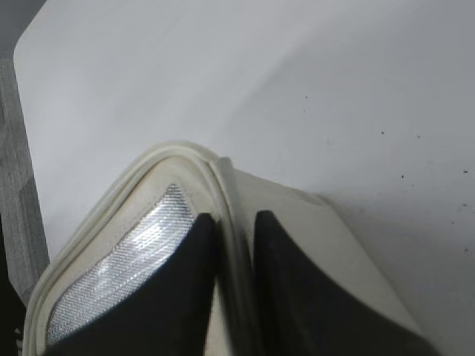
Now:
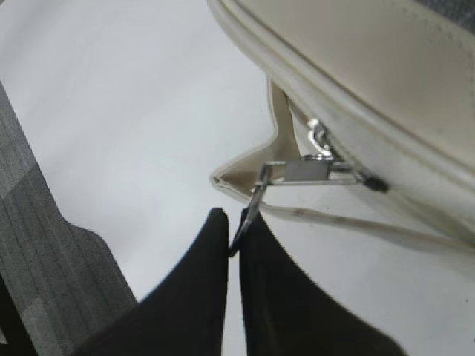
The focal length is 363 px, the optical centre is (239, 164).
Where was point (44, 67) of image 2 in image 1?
[67, 149]
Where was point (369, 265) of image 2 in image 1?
out of view
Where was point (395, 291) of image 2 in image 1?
out of view
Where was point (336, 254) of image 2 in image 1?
out of view
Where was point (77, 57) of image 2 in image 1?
[88, 154]
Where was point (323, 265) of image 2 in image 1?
out of view
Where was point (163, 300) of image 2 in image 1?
on the gripper
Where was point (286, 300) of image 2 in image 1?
on the gripper
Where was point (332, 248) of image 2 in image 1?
out of view
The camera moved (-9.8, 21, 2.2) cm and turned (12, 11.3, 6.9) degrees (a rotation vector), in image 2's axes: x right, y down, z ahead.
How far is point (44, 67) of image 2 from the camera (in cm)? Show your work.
Same point in image 1: (67, 149)
Lens distortion: small
Corrected for the turn = (67, 149) rotated by (-12, -11.3, -6.9) degrees = (-32, 258)
Shift in y = 258 - 67 = 191 px
Pixels from centre = 258 - 164 = 94 px
Depth = (focal length * move down - pixels from centre * move ahead) / shift = (363 * 21 - 94 * 2.2) / 191 = (7623 - 206.8) / 191 = 7416.2 / 191 = 38.8 cm
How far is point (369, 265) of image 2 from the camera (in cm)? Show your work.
Same point in image 1: out of view, so can't triangulate
Estimated depth ~ 19.3 cm
